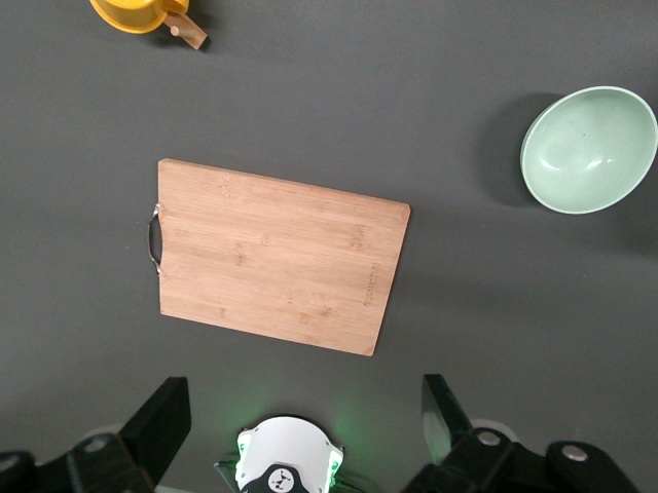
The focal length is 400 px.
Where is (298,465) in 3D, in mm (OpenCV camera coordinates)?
(-52, 336, 619)

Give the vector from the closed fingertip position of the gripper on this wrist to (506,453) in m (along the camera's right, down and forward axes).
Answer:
(0.054, -0.012, -0.066)

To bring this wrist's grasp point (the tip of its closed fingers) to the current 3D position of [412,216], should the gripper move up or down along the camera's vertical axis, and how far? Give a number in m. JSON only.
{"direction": "up", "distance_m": 0.108}

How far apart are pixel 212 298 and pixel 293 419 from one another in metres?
0.259

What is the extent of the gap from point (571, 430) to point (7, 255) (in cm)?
92.2

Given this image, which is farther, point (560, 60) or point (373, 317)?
point (373, 317)

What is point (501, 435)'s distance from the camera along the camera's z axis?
0.104 meters

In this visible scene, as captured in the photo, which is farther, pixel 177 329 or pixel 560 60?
pixel 177 329

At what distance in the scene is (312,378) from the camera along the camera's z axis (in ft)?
2.098

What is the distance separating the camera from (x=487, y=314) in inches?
22.25

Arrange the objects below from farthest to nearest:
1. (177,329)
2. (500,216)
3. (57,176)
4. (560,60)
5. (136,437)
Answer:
(177,329), (57,176), (500,216), (560,60), (136,437)

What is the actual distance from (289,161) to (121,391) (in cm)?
51.5

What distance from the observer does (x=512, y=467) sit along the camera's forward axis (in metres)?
0.098

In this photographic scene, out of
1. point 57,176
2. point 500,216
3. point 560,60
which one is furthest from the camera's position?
point 57,176

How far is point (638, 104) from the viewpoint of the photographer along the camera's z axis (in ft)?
1.344

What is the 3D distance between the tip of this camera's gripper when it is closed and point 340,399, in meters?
0.520

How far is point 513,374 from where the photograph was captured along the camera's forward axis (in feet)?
1.966

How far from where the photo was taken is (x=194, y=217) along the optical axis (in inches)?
21.29

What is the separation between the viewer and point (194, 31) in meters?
0.445

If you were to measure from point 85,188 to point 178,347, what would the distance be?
0.278 m

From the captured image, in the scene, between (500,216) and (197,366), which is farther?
(197,366)

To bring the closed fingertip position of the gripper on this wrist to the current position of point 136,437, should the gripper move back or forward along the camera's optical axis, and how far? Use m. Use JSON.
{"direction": "back", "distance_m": 0.050}

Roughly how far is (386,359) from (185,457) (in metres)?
0.441

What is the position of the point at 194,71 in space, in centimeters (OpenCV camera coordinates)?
(-16.6, -21.8, 47.9)

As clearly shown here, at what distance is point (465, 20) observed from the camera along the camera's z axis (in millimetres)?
432

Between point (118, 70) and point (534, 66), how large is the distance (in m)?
0.492

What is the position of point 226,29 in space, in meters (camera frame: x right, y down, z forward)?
(-0.122, -0.257, 0.458)
